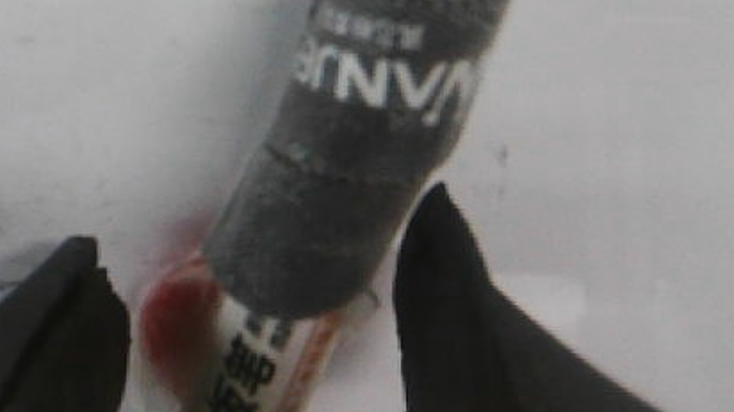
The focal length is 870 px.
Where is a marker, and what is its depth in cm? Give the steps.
Location: (239, 327)
Edges: (221, 214), (366, 289)
Size in the image = √((366 − 221)² + (289 − 214)²) = 163 px
Physical size ≈ 1.9 cm
Depth = focal length × physical size / size in the image = 870 × 1.9 / 163 = 10.1 cm
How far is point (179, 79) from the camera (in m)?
0.120
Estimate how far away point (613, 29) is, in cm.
11.9
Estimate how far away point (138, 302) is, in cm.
13.4
